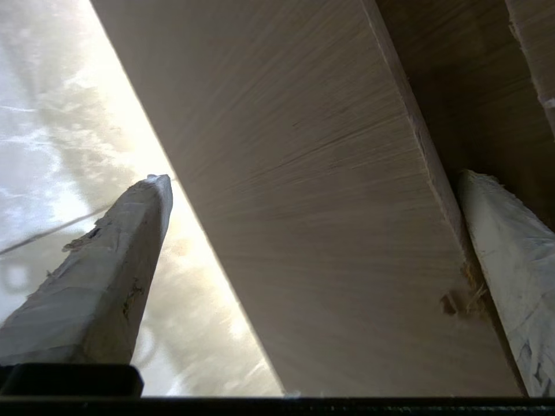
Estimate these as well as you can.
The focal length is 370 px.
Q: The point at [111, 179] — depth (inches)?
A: 18.8 in
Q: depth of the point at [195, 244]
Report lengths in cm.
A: 51.5 cm
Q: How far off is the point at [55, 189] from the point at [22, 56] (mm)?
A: 164 mm
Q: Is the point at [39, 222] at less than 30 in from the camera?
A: yes
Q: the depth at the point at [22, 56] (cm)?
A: 45.0 cm
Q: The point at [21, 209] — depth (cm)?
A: 43.4 cm
